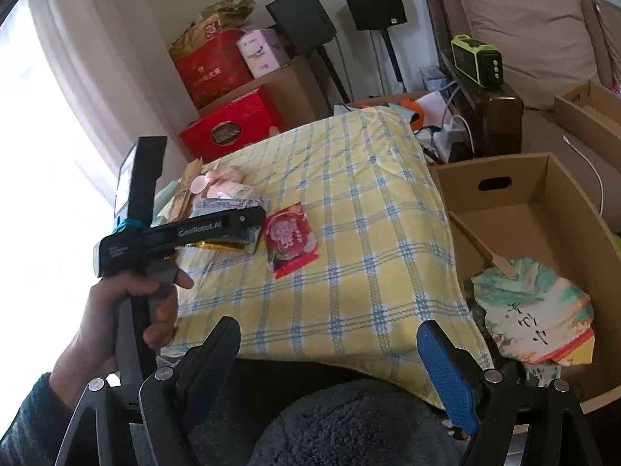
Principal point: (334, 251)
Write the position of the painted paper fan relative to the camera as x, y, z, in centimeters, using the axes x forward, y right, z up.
25.6, 26.1, -7.6
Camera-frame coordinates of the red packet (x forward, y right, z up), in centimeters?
24.1, -3.5, 0.8
